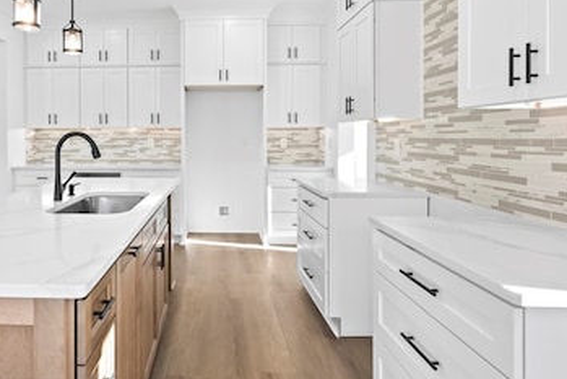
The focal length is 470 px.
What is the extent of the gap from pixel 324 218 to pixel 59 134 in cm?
422

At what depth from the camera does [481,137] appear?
2529 mm

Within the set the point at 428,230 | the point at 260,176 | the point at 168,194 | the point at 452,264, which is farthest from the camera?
the point at 260,176

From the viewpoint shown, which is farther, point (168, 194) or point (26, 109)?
point (26, 109)

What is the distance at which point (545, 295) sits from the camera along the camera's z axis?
1.20 meters

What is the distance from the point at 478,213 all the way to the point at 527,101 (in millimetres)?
903

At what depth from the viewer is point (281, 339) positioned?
3.09 metres

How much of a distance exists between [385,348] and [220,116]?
14.4ft

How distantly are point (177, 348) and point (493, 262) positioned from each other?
1.95 metres

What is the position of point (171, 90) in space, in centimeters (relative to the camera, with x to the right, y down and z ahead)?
(-141, -124, 569)

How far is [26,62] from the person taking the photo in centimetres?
546

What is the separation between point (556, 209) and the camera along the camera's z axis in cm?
202

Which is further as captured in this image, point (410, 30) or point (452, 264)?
point (410, 30)

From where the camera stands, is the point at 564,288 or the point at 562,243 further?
the point at 562,243

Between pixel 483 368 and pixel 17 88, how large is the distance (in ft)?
18.9

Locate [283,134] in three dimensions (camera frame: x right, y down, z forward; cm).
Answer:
(-4, -71, 603)

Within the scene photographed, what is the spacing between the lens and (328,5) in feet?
17.9

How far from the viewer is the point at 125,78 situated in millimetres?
5586

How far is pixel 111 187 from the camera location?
119 inches

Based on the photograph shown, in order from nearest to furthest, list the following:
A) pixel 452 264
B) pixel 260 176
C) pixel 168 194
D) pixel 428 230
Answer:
1. pixel 452 264
2. pixel 428 230
3. pixel 168 194
4. pixel 260 176

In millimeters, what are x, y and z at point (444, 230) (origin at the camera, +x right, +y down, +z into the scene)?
(572, 140, 1934)

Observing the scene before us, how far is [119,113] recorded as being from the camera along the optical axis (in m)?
5.62

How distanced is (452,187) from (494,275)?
1.58 m
